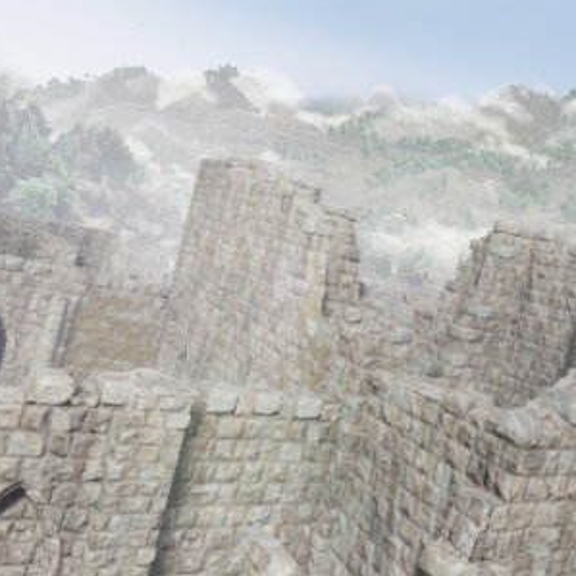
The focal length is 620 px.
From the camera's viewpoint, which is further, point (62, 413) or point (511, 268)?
point (511, 268)

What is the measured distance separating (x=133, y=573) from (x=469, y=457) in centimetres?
700

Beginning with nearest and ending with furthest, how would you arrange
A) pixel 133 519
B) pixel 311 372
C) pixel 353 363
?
pixel 133 519, pixel 353 363, pixel 311 372

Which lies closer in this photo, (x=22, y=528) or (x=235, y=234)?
(x=22, y=528)

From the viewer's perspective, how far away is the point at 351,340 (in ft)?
52.0

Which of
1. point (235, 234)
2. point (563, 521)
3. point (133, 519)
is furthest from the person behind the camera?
point (235, 234)

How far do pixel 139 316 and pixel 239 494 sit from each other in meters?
14.3

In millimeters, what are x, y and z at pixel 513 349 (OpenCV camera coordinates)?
(8541, 2179, 23452)

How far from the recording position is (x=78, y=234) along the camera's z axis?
129 feet

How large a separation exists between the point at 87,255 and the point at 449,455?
31.8m

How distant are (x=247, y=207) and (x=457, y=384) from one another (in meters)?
10.2

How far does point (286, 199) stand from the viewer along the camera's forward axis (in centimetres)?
2105

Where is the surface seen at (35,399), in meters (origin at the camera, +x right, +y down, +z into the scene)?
(-4.65, 1.94, 12.43)

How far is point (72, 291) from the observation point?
26.2 m

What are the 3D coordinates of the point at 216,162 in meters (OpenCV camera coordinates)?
(-3.15, -5.74, 27.45)

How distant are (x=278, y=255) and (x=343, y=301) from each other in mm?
2684

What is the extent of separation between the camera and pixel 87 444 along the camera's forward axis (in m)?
13.1

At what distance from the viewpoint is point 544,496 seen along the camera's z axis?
11942 millimetres

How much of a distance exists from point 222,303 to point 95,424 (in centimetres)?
1077

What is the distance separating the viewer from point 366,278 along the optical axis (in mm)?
33672

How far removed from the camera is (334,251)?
19.7 meters

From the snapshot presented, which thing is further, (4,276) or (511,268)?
(4,276)

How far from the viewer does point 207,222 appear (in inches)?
1073
